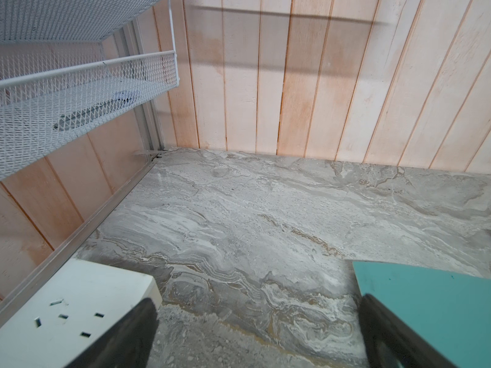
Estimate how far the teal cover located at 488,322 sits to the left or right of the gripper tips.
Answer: right: 0.227 m
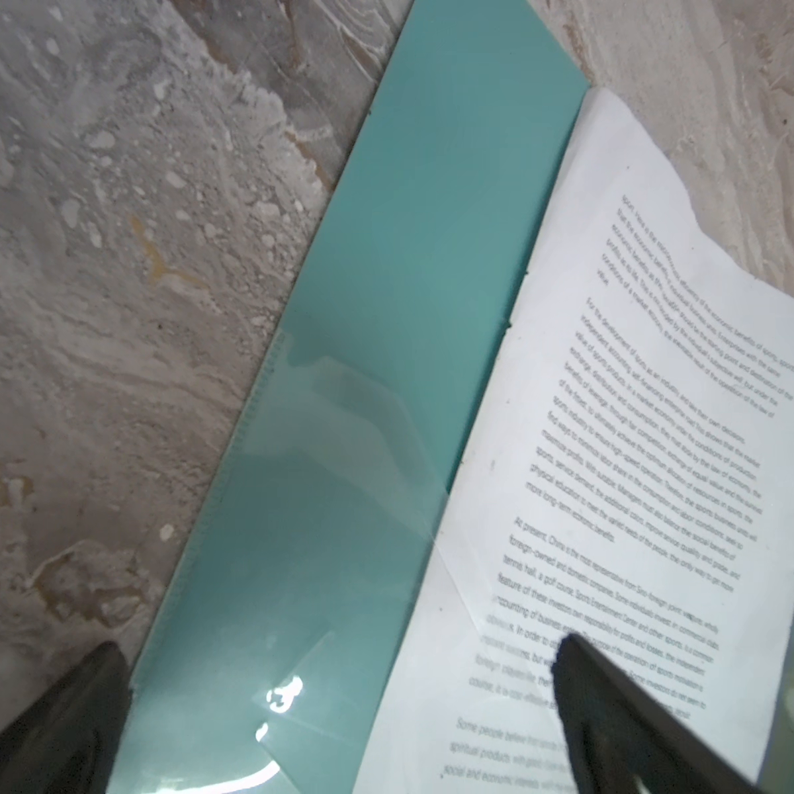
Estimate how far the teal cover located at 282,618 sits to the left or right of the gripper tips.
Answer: left: 0.014 m
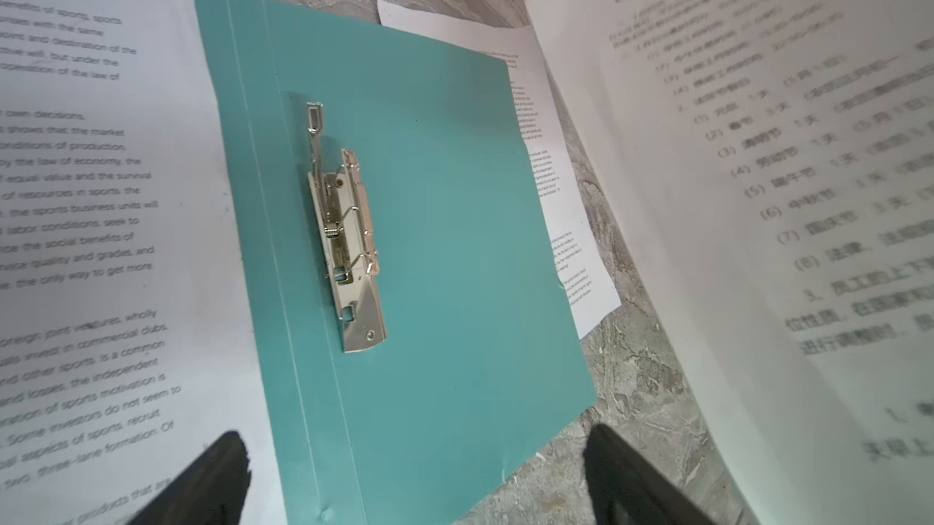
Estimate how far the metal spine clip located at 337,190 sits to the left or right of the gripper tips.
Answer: left: 0.042 m
